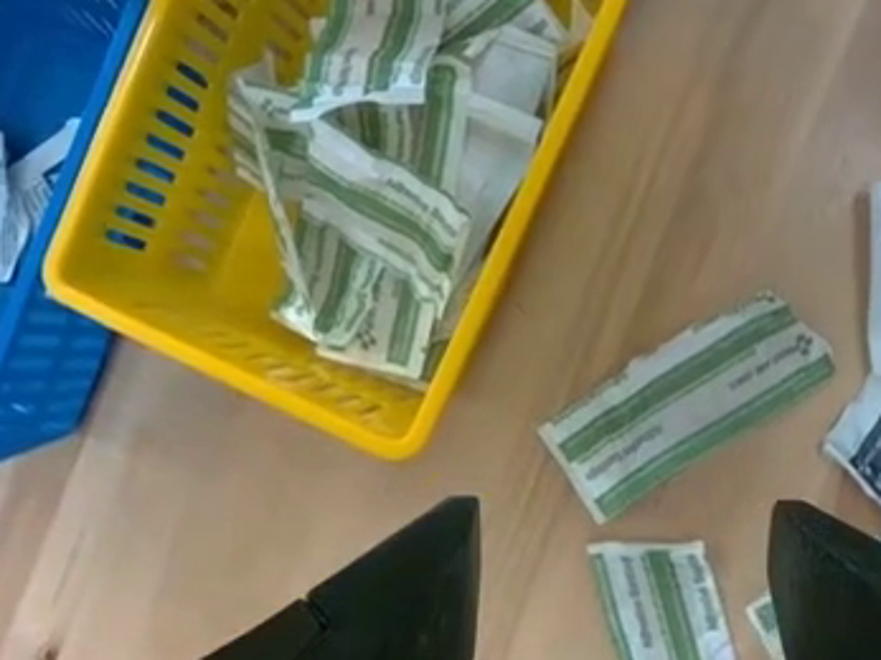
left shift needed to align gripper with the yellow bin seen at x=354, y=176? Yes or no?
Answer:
Yes.
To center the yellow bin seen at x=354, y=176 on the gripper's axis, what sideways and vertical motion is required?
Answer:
Left: 2.5in and up: 1.5in.
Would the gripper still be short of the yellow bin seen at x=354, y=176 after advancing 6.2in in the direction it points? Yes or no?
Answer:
No.
